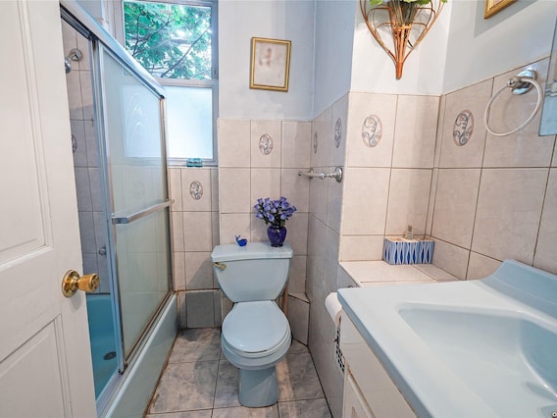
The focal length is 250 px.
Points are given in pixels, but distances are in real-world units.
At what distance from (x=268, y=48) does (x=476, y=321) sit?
1608 mm

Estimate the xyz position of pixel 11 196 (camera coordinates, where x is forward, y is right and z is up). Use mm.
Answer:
(436, -486, 22)

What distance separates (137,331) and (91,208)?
80 centimetres

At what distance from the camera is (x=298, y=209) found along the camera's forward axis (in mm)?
1639

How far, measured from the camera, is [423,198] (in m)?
1.06

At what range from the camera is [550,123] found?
592mm

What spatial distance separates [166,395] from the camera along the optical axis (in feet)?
4.21

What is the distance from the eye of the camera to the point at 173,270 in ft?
5.72

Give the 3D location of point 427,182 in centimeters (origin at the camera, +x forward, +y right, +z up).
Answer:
(105, 63, 11)

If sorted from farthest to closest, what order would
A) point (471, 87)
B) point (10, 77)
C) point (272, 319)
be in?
point (272, 319)
point (471, 87)
point (10, 77)

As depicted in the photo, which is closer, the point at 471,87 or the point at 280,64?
the point at 471,87

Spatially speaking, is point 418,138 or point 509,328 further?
point 418,138

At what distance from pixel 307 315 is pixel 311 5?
193cm

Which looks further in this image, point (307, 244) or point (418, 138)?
point (307, 244)

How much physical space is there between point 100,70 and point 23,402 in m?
1.06

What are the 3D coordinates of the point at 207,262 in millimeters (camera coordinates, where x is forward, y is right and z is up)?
(1762, -516, -386)

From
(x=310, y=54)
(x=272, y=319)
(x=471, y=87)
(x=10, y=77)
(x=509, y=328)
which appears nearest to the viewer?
(x=10, y=77)

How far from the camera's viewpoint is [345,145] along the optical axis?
1.00 m

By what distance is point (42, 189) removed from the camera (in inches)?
19.8

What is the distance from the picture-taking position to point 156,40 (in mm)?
1650

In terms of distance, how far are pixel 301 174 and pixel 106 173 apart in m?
1.02

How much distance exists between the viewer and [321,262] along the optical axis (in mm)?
1355

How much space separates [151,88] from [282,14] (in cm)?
90
